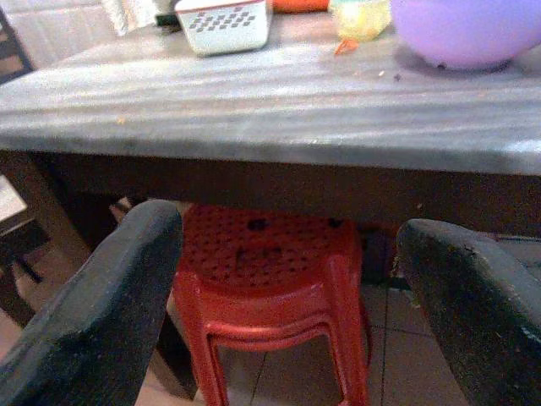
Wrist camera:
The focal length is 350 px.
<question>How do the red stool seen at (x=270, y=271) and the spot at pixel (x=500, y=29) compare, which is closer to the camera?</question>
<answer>spot at pixel (x=500, y=29)</answer>
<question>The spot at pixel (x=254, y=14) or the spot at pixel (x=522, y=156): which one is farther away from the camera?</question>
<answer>spot at pixel (x=254, y=14)</answer>
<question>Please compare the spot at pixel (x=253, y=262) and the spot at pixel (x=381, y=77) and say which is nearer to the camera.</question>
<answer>spot at pixel (x=381, y=77)</answer>
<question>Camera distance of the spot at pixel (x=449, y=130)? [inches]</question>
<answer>7.6</answer>
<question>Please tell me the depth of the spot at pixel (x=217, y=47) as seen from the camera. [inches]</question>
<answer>15.5</answer>
